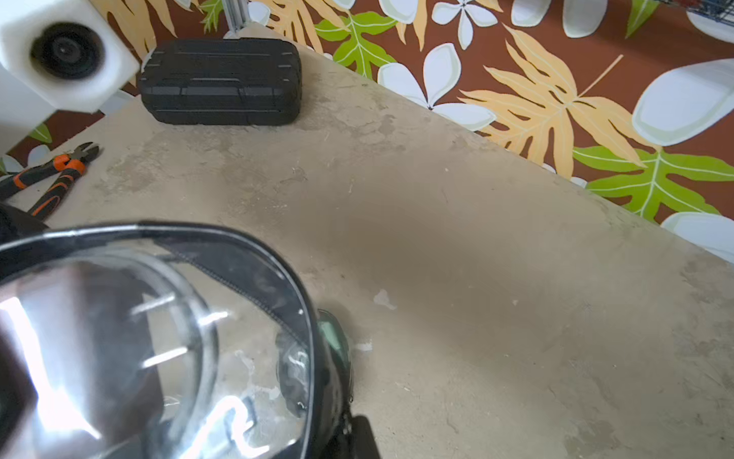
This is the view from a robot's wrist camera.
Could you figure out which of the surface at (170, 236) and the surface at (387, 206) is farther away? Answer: the surface at (387, 206)
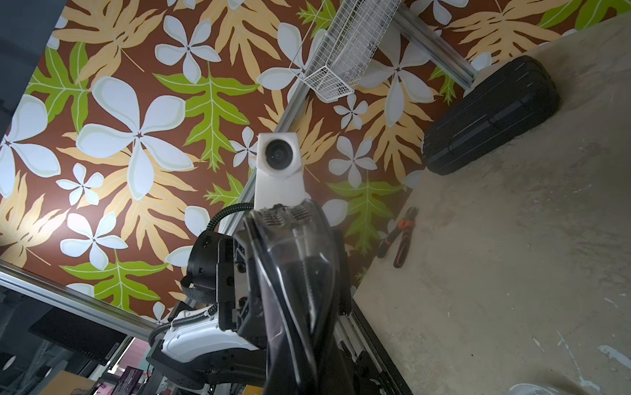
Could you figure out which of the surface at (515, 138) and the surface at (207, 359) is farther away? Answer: the surface at (515, 138)
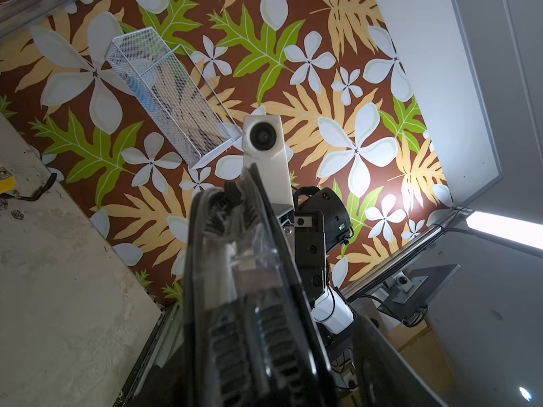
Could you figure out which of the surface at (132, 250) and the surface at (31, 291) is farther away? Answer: the surface at (132, 250)
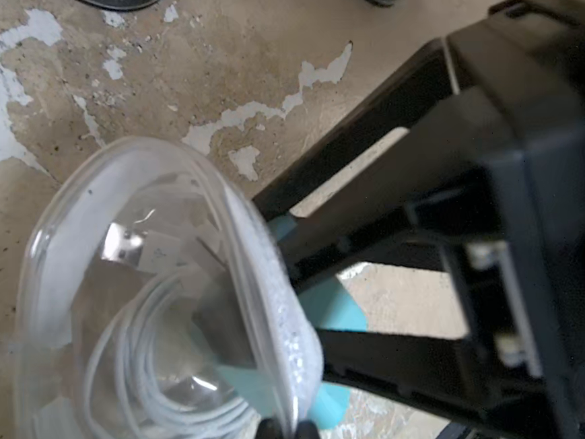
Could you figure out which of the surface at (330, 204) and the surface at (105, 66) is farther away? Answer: the surface at (105, 66)
